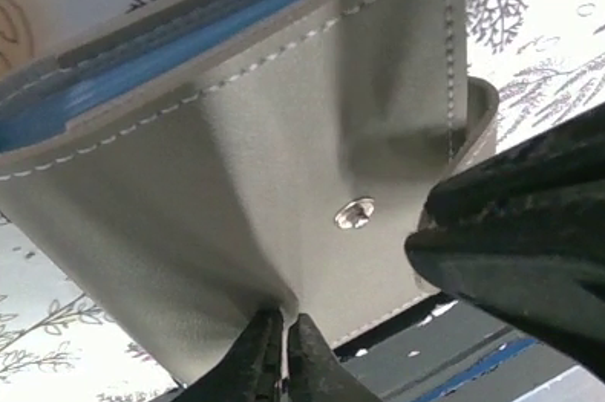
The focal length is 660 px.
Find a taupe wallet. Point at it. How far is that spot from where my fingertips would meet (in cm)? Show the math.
Where the fingertips would meet: at (279, 322), depth ≈ 14.9 cm
Taupe wallet: at (216, 149), depth ≈ 9.8 cm
Forward = object depth - fingertip depth = 9.8 - 14.9 = -5.1 cm
Right of the fingertips ≈ -0.9 cm
Down from the fingertips ≈ -3.2 cm
Distance = sqrt(forward^2 + right^2 + down^2) = sqrt((-5.1)^2 + (-0.9)^2 + (-3.2)^2) = 6.1 cm
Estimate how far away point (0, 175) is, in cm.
8.4
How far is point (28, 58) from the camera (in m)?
0.10
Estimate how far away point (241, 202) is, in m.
0.11
